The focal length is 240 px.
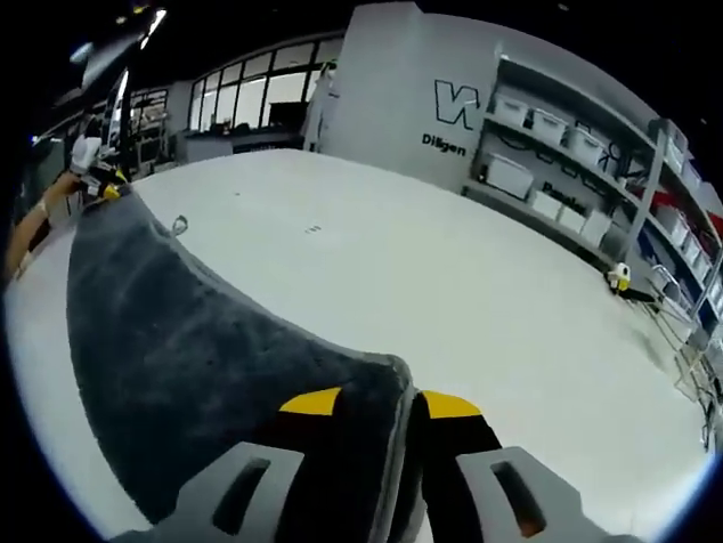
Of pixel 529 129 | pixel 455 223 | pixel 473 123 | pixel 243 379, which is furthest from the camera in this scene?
pixel 473 123

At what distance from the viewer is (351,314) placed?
19.6cm

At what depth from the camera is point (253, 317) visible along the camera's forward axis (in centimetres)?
16.1

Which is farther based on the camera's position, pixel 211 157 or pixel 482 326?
pixel 211 157

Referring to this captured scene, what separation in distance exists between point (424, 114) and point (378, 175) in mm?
1889

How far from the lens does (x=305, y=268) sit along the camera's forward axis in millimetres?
238

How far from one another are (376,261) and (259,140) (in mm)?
2317

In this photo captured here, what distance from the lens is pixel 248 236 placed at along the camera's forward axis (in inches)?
10.69

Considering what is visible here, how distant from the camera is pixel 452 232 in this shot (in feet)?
1.349

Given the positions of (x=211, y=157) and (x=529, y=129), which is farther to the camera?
(x=211, y=157)

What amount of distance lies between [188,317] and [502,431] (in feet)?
0.797

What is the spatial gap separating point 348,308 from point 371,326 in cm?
2.6

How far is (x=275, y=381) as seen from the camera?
0.120m

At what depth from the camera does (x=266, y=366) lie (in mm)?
128

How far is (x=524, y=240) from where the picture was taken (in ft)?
1.647

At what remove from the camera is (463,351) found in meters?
0.180

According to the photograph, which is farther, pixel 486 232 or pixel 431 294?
pixel 486 232

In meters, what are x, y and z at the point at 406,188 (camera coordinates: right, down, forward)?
(0.121, -0.227, 0.623)

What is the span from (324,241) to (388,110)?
2454mm

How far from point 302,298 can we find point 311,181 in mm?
402

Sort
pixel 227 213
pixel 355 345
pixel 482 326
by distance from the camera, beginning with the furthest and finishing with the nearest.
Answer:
pixel 227 213 > pixel 482 326 > pixel 355 345

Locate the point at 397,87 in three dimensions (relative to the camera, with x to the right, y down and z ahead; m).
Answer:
(0.336, -1.902, 1.927)

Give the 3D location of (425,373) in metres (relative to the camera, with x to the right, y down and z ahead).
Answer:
(0.046, 0.073, 0.157)
